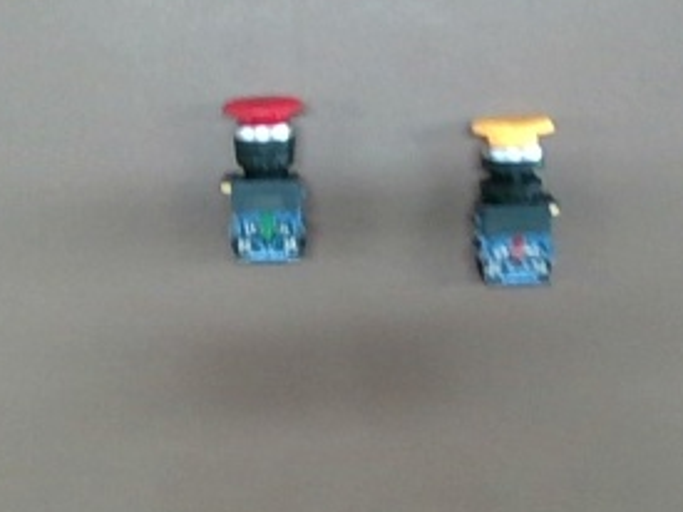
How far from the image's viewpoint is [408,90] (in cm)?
47.8

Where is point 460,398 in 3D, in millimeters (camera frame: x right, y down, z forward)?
(62, 74, 508)

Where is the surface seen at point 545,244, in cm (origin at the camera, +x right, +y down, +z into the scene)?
(9.7, -0.6, 46.3)

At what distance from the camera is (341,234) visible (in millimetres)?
491

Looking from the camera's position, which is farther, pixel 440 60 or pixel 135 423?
pixel 135 423

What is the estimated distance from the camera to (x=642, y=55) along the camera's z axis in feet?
1.56

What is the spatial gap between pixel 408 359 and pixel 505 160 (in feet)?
0.39

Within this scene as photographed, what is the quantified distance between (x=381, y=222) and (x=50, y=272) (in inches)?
6.76

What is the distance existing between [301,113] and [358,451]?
0.18 metres

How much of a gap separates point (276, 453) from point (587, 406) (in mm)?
165

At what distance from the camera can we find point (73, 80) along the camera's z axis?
0.47 m

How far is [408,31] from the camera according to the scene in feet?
1.55

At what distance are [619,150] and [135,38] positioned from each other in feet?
0.82

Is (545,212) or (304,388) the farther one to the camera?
(304,388)

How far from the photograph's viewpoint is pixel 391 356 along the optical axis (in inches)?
19.83

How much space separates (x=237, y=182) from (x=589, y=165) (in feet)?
0.58

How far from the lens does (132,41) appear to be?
472mm

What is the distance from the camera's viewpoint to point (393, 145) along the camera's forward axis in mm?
483

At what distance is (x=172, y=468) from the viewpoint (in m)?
0.51

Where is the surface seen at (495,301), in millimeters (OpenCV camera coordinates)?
(79, 23, 498)
